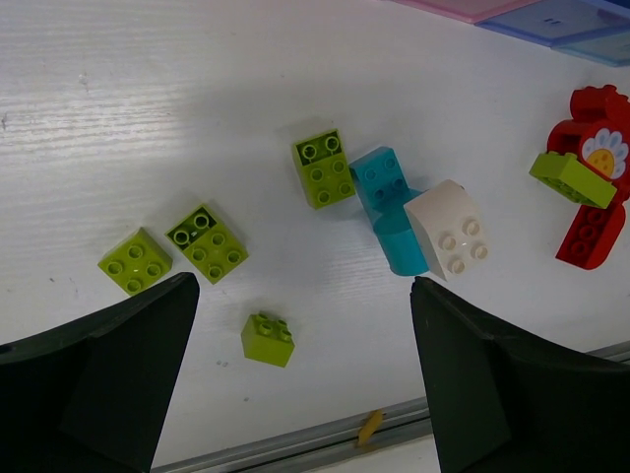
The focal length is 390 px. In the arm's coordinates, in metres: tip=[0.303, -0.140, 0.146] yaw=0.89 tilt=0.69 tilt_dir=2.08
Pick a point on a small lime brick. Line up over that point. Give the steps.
Small lime brick: pixel (136, 263)
Where the gripper would land: (251, 218)
Offset right in the picture ≈ -0.075 m
Offset up in the picture ≈ -0.022 m
Picture right, in the arm's axes = (cos(yaw), sin(yaw)) = (cos(0.89), sin(0.89)) = (0.629, 0.777)
Picture up, in the arm's axes = (-sin(yaw), cos(yaw)) = (-0.777, 0.629)
Move = offset right × picture right + offset up × picture up = -0.075 × (0.629, 0.777) + (-0.022) × (-0.777, 0.629) = (-0.030, -0.072) m
Goal = tip + move = (0.303, -0.140) + (-0.030, -0.072) = (0.273, -0.212) m
Distance to move = √((-0.030)² + (-0.072)²) = 0.078 m
Lined up to begin with (within 0.02 m)? 0.078 ≥ 0.02, so no
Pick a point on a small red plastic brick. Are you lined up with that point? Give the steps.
Small red plastic brick: pixel (596, 229)
Where the gripper would land: (251, 218)
Offset right in the picture ≈ 0.302 m
Offset up in the picture ≈ -0.020 m
Picture right, in the arm's axes = (cos(yaw), sin(yaw)) = (cos(0.89), sin(0.89)) = (0.629, 0.777)
Picture up, in the arm's axes = (-sin(yaw), cos(yaw)) = (-0.777, 0.629)
Move = offset right × picture right + offset up × picture up = 0.302 × (0.629, 0.777) + (-0.020) × (-0.777, 0.629) = (0.205, 0.222) m
Goal = tip + move = (0.303, -0.140) + (0.205, 0.222) = (0.508, 0.082) m
Distance to move = √(0.205² + 0.222²) = 0.302 m
Lined up (within 0.02 m)? 0.302 ≥ 0.02, so no
